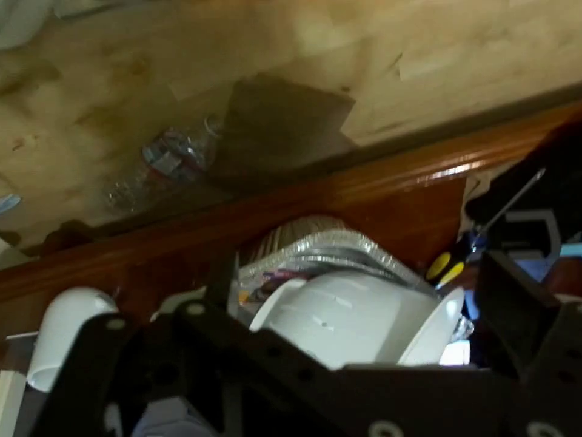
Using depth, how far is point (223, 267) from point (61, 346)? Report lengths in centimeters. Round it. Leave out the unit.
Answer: 39
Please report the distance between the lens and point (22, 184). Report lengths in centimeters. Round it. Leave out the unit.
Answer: 58
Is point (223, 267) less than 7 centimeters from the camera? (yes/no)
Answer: no
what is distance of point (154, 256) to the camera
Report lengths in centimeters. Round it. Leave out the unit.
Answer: 48
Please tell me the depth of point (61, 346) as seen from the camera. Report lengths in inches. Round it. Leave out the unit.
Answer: 17
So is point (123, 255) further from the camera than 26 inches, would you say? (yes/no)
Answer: no
